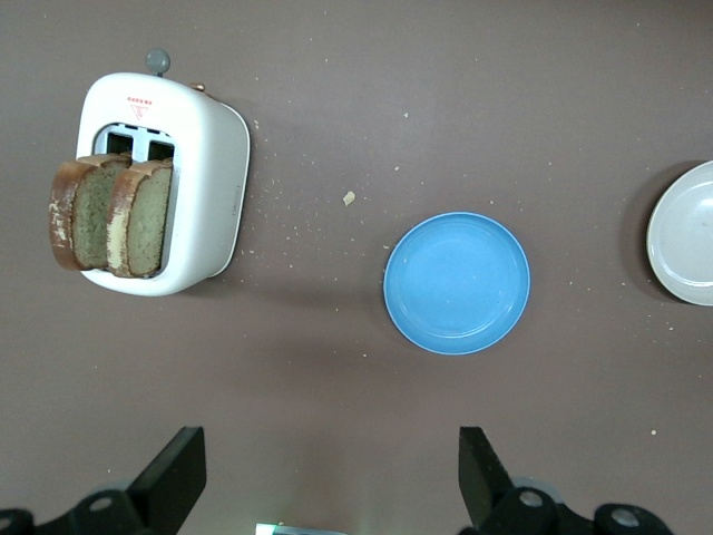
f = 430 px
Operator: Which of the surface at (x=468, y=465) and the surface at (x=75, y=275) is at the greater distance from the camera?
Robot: surface at (x=75, y=275)
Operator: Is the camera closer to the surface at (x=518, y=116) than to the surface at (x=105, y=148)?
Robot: Nope.
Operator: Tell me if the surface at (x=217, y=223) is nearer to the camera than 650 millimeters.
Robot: Yep.
